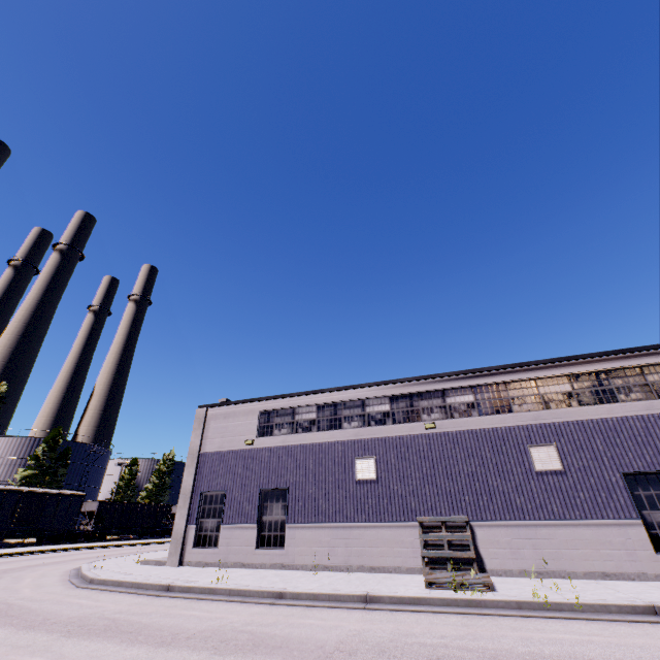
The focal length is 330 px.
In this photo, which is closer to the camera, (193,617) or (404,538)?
(193,617)

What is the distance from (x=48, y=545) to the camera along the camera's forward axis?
1340 inches

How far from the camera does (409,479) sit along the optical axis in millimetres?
14359

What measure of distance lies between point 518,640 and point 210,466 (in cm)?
1532

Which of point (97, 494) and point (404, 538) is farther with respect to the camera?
point (97, 494)

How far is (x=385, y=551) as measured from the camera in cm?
1342

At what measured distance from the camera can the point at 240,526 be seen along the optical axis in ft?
51.9

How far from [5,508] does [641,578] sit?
46028 mm

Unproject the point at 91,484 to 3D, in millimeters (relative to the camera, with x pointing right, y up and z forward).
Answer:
(-39608, -25579, 54750)

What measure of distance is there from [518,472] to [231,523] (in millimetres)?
13124

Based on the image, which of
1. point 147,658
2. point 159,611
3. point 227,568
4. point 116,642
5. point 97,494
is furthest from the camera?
point 97,494

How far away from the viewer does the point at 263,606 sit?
30.5 feet

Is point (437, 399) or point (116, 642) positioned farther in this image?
point (437, 399)

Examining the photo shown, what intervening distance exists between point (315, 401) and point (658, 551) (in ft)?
45.8

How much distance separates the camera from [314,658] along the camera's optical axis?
5730 mm

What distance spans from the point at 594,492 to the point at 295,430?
1269 cm

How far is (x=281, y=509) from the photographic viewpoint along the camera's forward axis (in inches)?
618

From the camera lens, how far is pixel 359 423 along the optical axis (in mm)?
16422

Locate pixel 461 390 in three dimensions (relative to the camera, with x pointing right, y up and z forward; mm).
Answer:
(6194, -2842, 15547)

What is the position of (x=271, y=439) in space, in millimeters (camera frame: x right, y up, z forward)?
(-3076, -5798, 17422)

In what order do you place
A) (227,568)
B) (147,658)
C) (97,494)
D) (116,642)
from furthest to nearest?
(97,494) → (227,568) → (116,642) → (147,658)

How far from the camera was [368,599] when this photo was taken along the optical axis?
9250mm

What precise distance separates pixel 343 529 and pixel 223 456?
7.56 metres
